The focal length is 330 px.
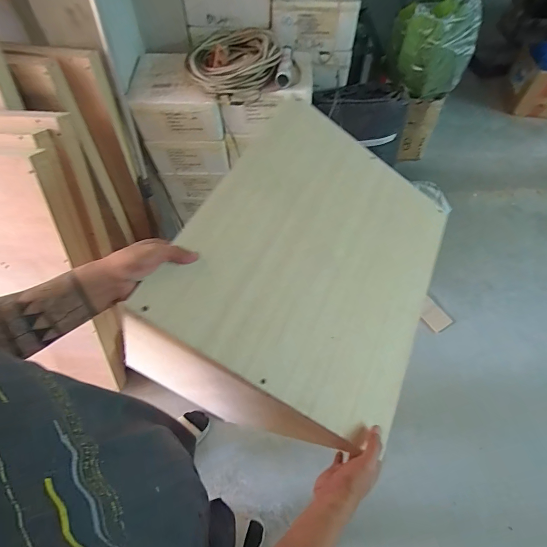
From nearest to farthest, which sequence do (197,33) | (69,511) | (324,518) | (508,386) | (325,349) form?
(69,511)
(324,518)
(325,349)
(197,33)
(508,386)

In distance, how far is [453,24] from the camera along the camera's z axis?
4.131 ft

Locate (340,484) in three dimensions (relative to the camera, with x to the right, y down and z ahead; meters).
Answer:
(0.095, 0.297, 0.465)

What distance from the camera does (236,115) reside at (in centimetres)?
119.0

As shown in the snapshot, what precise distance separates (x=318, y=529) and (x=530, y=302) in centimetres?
166.5

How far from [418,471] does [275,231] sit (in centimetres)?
129.4

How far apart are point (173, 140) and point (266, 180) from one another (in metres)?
0.866

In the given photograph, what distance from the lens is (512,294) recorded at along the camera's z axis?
1612mm

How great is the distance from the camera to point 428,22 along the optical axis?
1242 millimetres

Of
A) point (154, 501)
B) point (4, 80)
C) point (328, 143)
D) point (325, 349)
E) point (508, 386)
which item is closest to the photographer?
point (154, 501)

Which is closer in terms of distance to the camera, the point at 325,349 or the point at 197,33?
the point at 325,349

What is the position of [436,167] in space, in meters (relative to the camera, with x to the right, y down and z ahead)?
(0.896, -0.585, 1.821)

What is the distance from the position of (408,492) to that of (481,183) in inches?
63.93

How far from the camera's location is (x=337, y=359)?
0.556 meters

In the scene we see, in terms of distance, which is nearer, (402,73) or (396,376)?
(396,376)

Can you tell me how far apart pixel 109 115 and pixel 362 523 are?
1.710 meters

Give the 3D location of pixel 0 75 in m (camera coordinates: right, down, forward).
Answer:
(-0.789, -0.572, 0.957)

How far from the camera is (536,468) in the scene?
1.249 meters

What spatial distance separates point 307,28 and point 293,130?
2.989ft

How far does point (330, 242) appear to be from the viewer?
61.9cm

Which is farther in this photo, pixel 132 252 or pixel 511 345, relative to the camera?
pixel 511 345

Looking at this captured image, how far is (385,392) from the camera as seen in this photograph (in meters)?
0.569

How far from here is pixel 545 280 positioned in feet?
5.428
